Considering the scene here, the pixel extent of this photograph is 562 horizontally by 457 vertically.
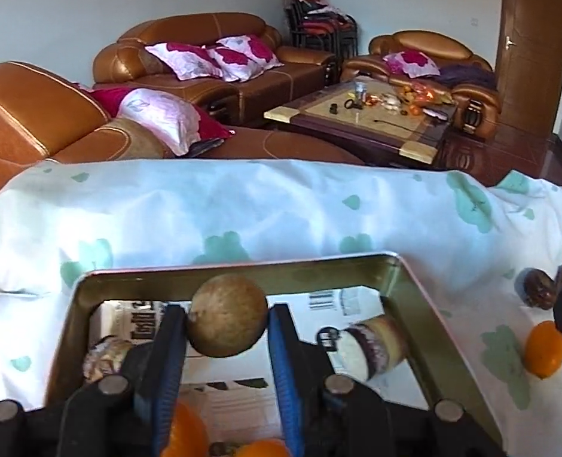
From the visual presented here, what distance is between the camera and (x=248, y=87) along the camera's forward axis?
7.503 ft

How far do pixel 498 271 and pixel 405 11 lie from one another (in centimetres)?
429.9

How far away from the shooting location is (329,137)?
1.511 metres

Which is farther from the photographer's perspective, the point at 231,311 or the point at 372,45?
the point at 372,45

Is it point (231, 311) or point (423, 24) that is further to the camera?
point (423, 24)

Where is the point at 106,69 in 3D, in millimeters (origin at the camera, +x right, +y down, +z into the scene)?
(-1139, -1078, 2079)

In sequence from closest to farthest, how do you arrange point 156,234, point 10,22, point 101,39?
1. point 156,234
2. point 10,22
3. point 101,39

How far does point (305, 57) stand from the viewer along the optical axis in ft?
10.566

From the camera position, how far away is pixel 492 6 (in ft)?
9.914

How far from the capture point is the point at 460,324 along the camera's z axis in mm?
236

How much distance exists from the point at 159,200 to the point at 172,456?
0.570ft

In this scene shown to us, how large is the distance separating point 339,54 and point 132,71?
239.7cm

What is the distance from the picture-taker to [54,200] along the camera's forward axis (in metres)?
0.236

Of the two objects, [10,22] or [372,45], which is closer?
[10,22]

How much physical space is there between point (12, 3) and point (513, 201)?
2491mm

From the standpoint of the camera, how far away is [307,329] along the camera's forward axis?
0.752 feet

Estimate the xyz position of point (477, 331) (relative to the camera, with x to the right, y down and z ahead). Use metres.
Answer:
(0.146, 0.074, 0.233)

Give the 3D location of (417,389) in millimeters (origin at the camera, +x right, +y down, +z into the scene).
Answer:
(85, 96, 195)

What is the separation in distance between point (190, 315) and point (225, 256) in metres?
0.135

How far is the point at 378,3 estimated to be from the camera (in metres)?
3.591

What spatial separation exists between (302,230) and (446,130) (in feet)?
5.993

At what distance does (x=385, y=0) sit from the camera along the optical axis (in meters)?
3.539

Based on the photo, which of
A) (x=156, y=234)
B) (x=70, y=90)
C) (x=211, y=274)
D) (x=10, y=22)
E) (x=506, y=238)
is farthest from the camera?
(x=10, y=22)
